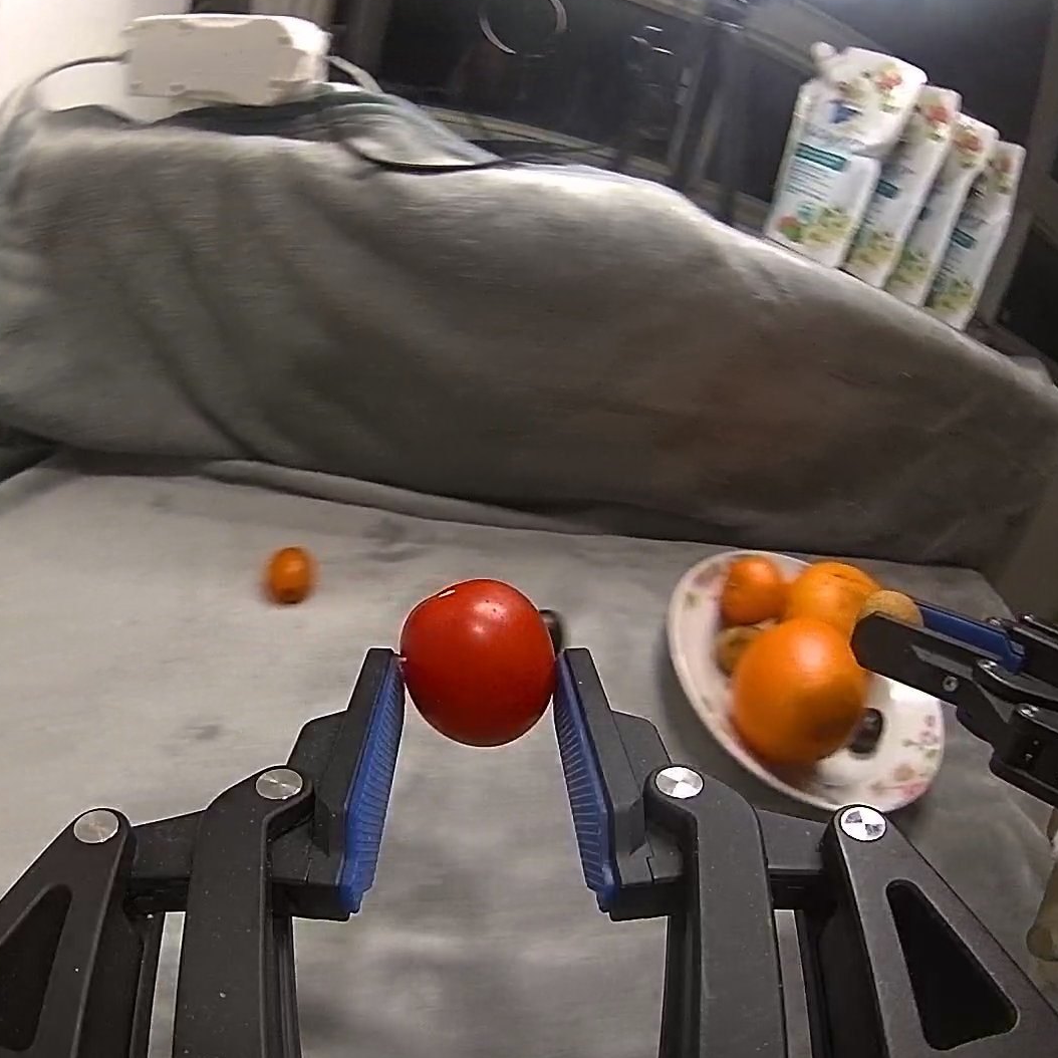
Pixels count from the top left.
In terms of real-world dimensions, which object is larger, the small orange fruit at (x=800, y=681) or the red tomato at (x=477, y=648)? the small orange fruit
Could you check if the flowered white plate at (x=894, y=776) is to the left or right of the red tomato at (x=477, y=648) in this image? right
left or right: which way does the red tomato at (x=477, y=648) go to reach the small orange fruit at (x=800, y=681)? right
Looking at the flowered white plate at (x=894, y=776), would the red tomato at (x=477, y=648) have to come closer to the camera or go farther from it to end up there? farther
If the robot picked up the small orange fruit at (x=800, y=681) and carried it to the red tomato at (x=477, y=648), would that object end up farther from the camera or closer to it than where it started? closer
